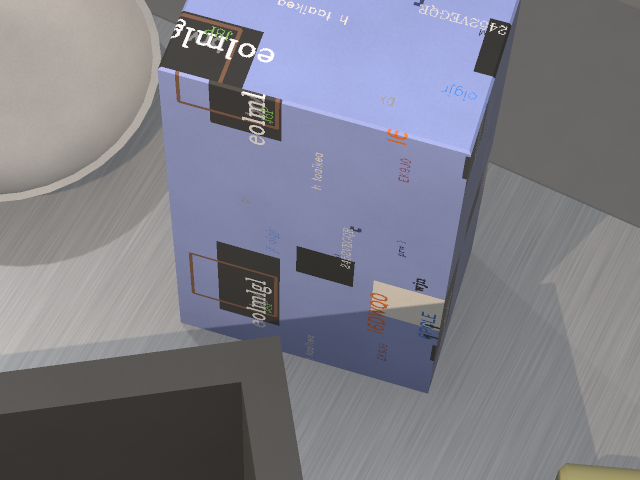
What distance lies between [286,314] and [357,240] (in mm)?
69

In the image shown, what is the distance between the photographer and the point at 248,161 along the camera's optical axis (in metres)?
0.562

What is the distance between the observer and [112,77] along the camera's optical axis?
28.19 inches

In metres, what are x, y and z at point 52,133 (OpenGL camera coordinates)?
(-0.100, 0.040, -0.707)

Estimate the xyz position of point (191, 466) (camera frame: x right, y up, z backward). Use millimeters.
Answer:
(-35, -62, -524)

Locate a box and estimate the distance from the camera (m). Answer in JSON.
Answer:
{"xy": [331, 170], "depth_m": 0.552}

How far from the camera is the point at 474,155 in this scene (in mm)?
539

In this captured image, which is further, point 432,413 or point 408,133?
point 432,413

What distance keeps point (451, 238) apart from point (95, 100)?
0.200m

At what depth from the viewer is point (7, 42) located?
0.726m

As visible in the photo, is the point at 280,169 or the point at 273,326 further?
the point at 273,326

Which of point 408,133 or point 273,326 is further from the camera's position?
point 273,326

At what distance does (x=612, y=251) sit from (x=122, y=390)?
0.882 feet

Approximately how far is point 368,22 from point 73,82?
207mm

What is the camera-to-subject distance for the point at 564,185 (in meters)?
1.562

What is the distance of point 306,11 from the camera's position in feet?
1.782

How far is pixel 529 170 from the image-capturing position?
5.144 ft

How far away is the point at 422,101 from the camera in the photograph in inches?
20.84
